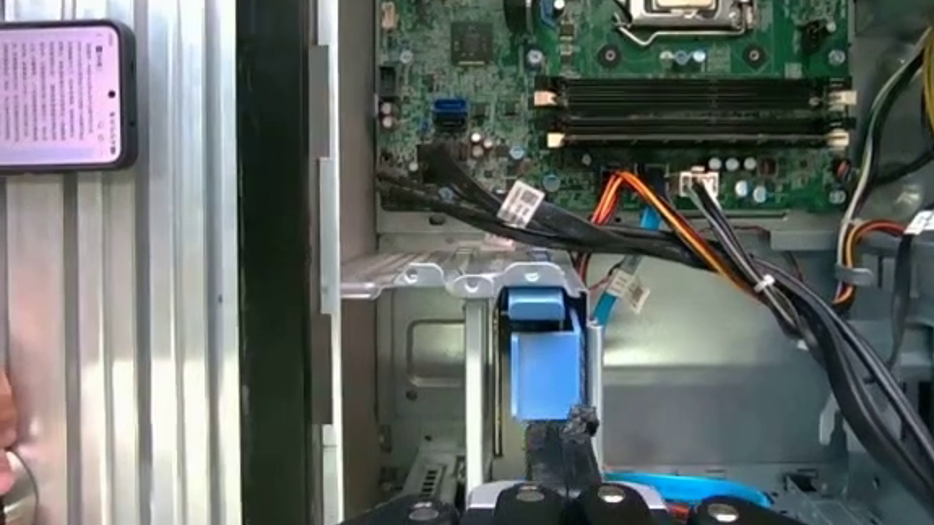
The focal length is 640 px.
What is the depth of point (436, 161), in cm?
28.8
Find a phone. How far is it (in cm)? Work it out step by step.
Position in the image: (57, 96)
Edges: (69, 21), (69, 171)
Span in pixels = 171 − 21 = 150 px
Physical span ≈ 7.9 cm
Depth = focal length × physical span / span in pixels = 640 × 7.9 / 150 = 33.7 cm
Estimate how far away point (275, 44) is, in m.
0.176
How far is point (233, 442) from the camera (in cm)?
35.3
